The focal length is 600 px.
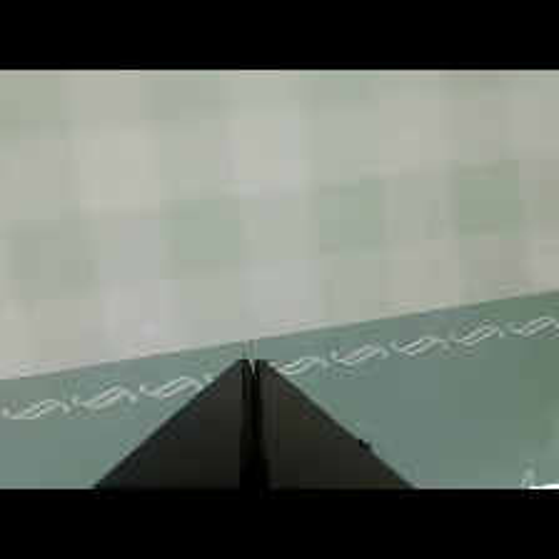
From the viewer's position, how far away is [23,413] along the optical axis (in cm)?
30.7

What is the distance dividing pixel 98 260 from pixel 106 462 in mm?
107

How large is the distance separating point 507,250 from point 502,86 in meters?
0.089

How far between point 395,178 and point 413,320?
0.079 metres

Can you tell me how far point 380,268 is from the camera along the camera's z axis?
0.326m

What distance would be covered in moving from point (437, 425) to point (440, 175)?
140 millimetres

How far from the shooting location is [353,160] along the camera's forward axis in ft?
1.041

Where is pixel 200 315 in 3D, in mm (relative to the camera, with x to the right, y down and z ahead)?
(-31, 14, 314)

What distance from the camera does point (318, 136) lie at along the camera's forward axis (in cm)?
31.3

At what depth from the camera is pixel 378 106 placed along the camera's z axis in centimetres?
31.6

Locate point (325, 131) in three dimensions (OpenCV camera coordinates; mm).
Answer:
(34, -83, 313)

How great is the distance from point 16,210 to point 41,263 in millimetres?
28

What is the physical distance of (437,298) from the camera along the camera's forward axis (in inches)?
13.09

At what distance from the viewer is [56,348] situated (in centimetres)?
30.5

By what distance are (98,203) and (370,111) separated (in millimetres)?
149

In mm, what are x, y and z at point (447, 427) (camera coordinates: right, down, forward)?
(107, 79, 343)

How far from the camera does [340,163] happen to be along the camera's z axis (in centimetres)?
31.6

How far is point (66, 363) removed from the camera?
0.307 meters
